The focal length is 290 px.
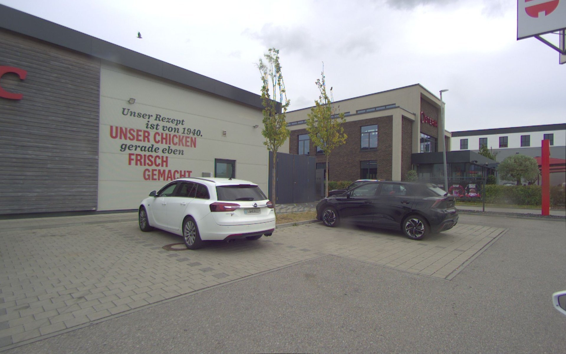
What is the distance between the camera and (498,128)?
71.9 m

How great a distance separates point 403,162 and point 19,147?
78.4 ft

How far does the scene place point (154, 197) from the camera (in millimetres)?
7443

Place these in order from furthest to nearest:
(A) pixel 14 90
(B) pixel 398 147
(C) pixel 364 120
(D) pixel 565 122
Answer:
(D) pixel 565 122 → (C) pixel 364 120 → (B) pixel 398 147 → (A) pixel 14 90

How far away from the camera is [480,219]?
36.2ft

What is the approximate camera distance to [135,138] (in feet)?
38.0

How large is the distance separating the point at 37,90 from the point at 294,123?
22.8 metres

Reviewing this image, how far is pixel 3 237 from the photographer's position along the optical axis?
21.7 ft

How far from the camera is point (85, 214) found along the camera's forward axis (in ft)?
32.3

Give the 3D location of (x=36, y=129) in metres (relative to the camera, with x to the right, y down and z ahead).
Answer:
(-7.97, -1.53, 9.31)

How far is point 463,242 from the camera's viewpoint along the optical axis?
23.3 feet

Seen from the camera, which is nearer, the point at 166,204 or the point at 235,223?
the point at 235,223

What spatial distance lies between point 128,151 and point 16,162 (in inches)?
130

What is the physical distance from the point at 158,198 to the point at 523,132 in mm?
86886

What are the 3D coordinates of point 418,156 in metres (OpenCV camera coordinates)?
(11.40, -1.85, 24.83)

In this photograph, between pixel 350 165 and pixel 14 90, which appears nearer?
pixel 14 90

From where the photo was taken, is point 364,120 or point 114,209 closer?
point 114,209

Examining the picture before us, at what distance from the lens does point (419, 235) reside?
746cm

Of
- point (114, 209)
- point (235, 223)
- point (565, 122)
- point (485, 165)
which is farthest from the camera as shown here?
point (565, 122)

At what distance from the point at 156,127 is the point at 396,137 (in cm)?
1775

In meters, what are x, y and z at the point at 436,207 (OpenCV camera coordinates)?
(3.88, 0.70, 7.46)

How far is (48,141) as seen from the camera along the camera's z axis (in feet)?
31.3

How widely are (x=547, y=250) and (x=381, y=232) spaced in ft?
11.7
